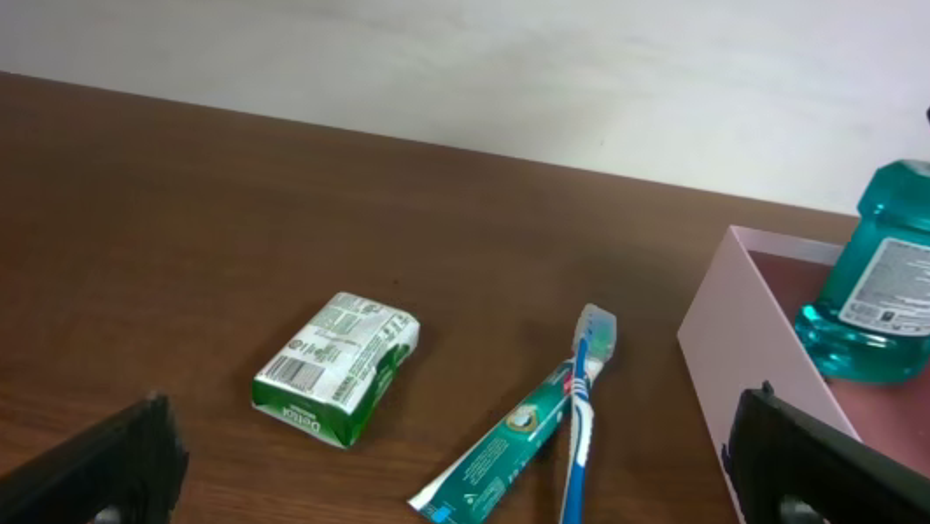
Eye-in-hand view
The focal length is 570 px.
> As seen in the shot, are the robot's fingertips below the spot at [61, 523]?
No.
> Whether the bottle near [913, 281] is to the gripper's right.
Yes.
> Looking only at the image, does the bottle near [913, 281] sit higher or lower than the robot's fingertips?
Higher.
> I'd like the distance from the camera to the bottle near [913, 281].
About 0.309 metres.
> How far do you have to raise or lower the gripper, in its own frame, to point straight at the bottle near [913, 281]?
Down: 0.093 metres.
